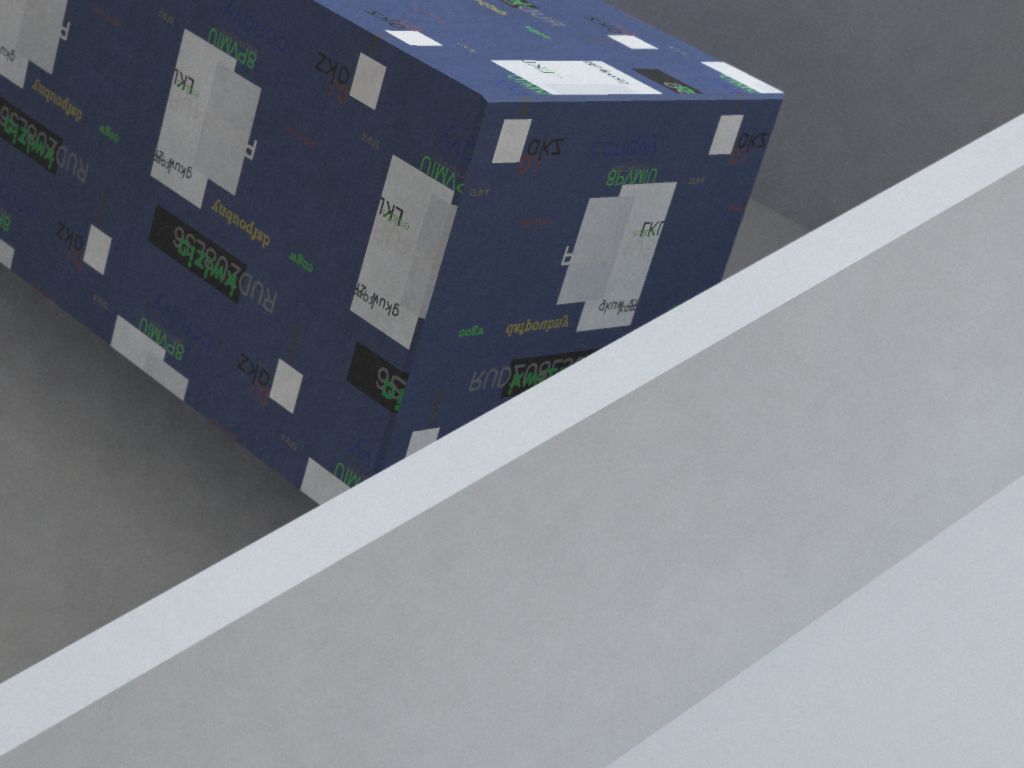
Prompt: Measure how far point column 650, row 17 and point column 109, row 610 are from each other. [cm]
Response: 18.6

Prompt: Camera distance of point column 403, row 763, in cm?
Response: 32.3

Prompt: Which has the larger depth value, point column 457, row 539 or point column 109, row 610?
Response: point column 109, row 610

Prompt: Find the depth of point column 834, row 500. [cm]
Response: 37.7

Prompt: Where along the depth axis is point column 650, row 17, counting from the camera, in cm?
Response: 49.3

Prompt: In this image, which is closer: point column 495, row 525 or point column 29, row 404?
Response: point column 495, row 525

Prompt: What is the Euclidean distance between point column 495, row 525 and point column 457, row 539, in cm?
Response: 0.7

